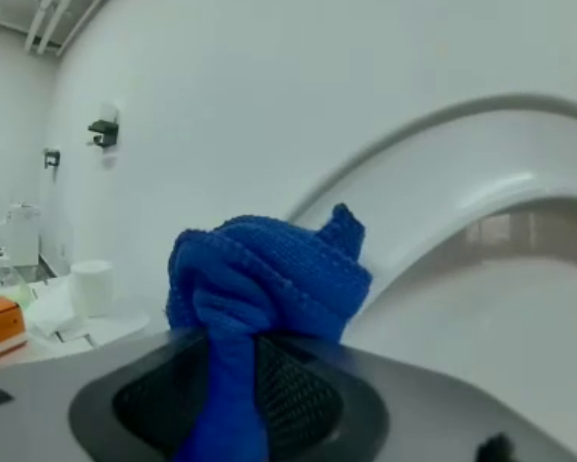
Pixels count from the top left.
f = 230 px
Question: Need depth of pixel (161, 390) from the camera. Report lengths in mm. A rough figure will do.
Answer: 61 mm

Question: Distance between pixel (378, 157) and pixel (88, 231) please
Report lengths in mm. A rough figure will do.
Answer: 1443 mm

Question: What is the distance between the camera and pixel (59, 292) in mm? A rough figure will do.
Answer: 330 mm

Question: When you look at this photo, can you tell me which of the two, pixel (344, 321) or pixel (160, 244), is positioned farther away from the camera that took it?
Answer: pixel (160, 244)

